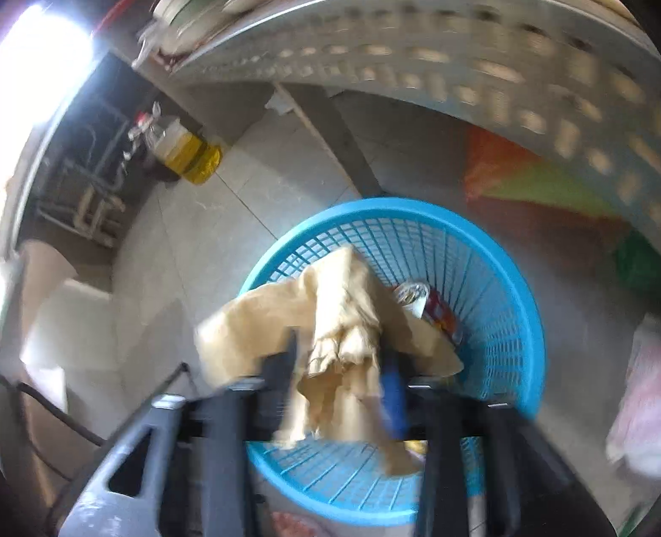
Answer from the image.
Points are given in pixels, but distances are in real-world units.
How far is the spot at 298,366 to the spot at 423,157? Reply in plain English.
Straight-line distance, the spot at 298,366 to the spot at 423,157: 19 inches.
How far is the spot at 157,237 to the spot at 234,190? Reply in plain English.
Straight-line distance, the spot at 157,237 to the spot at 234,190: 18 inches.
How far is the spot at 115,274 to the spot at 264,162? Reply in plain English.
Straight-line distance, the spot at 115,274 to the spot at 264,162: 43 inches.
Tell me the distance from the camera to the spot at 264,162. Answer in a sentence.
Measured from the camera, the spot at 264,162 is 27 inches away.
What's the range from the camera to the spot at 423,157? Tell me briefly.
The depth of the spot at 423,157 is 18 inches.
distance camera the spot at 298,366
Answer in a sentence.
In camera coordinates, the spot at 298,366 has a depth of 3 inches.
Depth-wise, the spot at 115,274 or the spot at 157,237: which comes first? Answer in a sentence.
Measured from the camera, the closer of the spot at 115,274 and the spot at 157,237 is the spot at 157,237.
